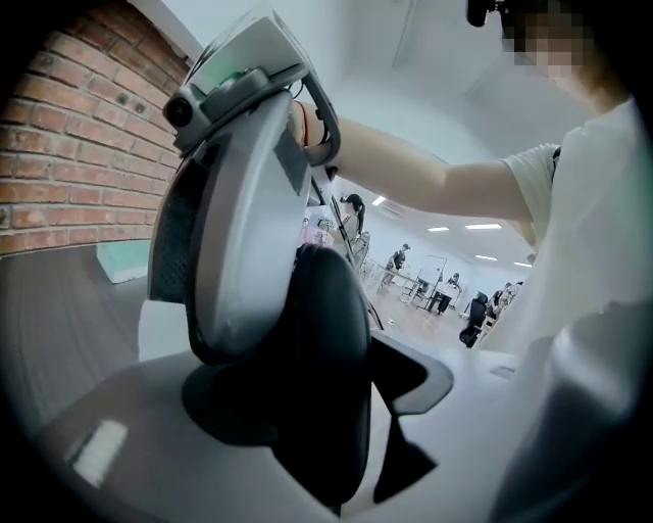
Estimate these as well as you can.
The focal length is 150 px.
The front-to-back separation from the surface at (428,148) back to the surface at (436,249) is 309.0 cm.
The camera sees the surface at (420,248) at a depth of 432.9 cm.
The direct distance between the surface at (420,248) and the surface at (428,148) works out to 384.6 cm.
